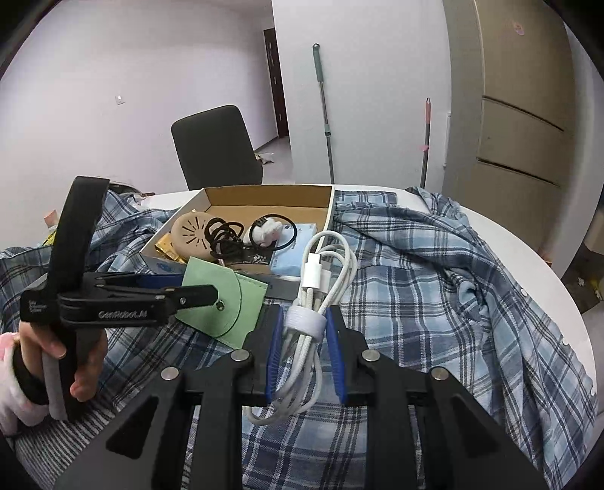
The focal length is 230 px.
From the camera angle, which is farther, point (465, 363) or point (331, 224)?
point (331, 224)

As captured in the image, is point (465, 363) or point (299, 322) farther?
point (465, 363)

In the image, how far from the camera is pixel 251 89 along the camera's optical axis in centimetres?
281.4

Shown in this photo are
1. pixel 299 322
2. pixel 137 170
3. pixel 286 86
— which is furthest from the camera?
pixel 137 170

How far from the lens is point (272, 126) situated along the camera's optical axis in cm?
365.5

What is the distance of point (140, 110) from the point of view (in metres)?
1.320

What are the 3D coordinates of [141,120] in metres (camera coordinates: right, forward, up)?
(-1.347, 1.376, 1.116)

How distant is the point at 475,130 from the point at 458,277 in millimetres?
825

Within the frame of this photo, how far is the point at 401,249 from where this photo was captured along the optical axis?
26.5 cm

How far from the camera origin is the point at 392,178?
1282 millimetres

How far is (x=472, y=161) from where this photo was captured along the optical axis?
2.251 ft

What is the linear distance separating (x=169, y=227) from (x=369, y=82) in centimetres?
121.7

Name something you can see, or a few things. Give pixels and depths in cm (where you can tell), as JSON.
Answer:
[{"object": "tan fridge", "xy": [520, 112]}, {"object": "dark chair", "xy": [214, 147], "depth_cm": 97.1}, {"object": "box", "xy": [328, 210]}, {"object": "blue plaid shirt", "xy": [433, 286], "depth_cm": 22.1}, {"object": "coiled white cable", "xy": [313, 301]}, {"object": "round white table", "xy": [558, 294]}]

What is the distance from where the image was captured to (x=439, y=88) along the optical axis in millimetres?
832

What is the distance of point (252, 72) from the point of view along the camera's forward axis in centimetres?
271.1

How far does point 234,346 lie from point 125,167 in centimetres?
192.9

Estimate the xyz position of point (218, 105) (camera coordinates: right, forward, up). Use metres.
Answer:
(-1.000, 2.284, 1.778)

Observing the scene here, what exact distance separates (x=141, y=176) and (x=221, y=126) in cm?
117.4
